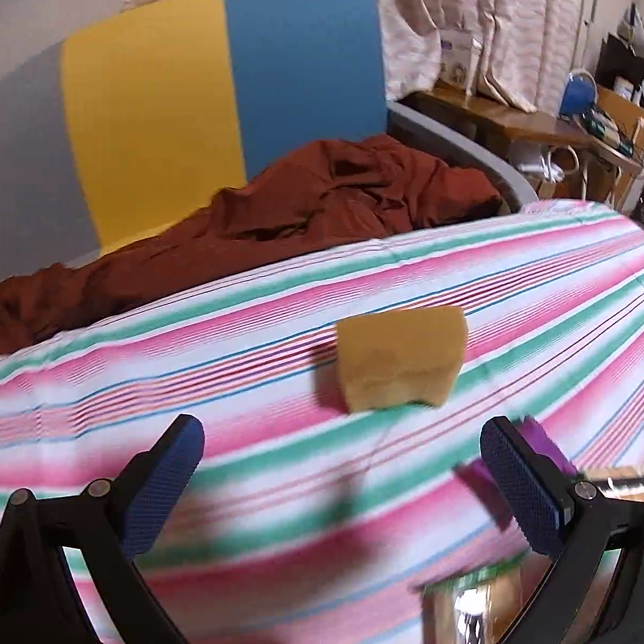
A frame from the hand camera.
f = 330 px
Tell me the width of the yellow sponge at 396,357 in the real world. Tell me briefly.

Best guess: 75 millimeters.

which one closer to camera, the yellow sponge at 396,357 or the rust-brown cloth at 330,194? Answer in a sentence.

The yellow sponge is the nearer one.

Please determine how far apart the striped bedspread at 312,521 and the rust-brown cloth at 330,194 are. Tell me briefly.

Best guess: 383 millimeters.

